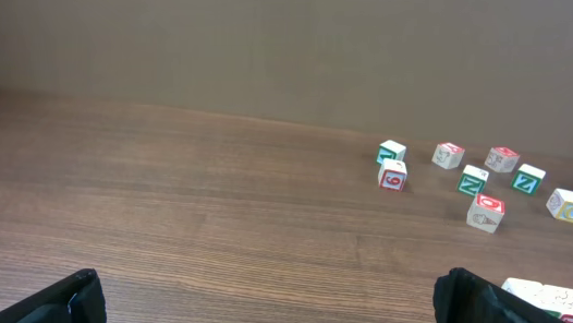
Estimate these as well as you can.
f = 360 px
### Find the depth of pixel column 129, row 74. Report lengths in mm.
599 millimetres

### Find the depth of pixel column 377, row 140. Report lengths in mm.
604 millimetres

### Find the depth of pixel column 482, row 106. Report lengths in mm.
602 millimetres

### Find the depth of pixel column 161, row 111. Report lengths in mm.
601 millimetres

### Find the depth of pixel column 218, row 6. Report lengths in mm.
540 millimetres

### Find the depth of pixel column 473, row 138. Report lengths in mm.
631 millimetres

